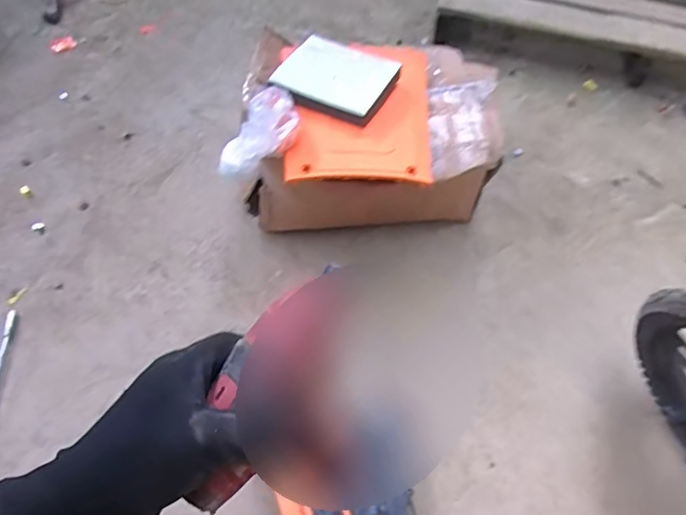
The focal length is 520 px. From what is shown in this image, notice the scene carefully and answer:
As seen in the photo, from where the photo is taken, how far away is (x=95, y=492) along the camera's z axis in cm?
24.4

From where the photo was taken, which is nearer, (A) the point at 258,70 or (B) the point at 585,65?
(A) the point at 258,70

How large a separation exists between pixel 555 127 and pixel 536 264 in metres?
0.450

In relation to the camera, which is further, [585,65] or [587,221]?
[585,65]

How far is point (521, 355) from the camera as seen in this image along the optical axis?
916 mm

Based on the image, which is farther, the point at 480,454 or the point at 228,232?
the point at 228,232

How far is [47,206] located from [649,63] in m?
1.512

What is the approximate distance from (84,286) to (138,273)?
9.5 cm

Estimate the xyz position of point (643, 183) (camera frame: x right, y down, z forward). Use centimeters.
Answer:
(69.3, -16.9, 119.9)

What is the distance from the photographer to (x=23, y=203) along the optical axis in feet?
3.444

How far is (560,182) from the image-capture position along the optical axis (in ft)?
3.893

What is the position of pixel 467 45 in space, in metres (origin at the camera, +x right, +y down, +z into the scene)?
(0.360, -0.614, 1.505)

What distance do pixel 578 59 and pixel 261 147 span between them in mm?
1069

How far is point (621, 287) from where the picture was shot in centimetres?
101.8

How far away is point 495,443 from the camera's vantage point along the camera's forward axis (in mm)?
826

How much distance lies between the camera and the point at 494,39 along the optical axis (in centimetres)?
148.1

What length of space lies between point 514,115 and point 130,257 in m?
0.990

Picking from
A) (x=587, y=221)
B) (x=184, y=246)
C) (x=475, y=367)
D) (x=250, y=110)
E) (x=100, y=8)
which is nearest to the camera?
(x=250, y=110)

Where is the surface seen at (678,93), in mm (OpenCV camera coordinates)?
(916, -448, 1417)

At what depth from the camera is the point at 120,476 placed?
9.78 inches

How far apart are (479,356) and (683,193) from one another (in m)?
0.689

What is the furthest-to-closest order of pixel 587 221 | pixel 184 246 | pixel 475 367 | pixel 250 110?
pixel 587 221
pixel 184 246
pixel 475 367
pixel 250 110

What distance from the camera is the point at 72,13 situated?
137.9 centimetres
